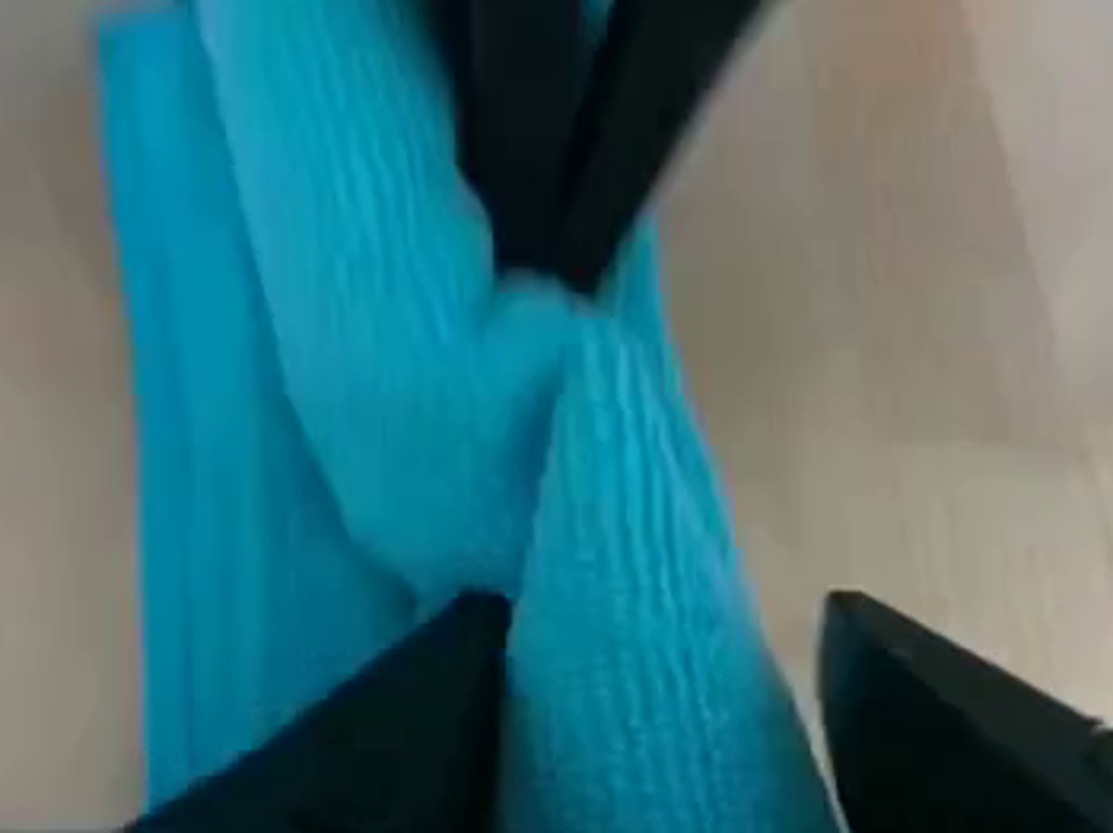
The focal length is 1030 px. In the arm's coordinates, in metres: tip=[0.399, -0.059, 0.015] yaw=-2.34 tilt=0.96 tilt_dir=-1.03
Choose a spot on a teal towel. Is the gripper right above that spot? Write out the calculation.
Teal towel: pixel (589, 526)
Spot straight below the gripper: (660, 646)
Error right in the picture: about -0.013 m
Error up in the picture: about 0.005 m
Picture right, in the arm's axes = (cos(yaw), sin(yaw)) = (cos(-2.34), sin(-2.34)) = (-0.696, -0.718)
Picture up, in the arm's axes = (-sin(yaw), cos(yaw)) = (0.718, -0.696)
Move = error right * picture right + error up * picture up = -0.013 * (-0.696, -0.718) + 0.005 * (0.718, -0.696) = (0.013, 0.006) m
Target = tip + move = (0.399, -0.059) + (0.013, 0.006) = (0.412, -0.053) m
Length of the move = sqrt(0.013^2 + 0.006^2) = 0.014 m
Lined up (within 0.02 m)? 0.014 < 0.02, so yes
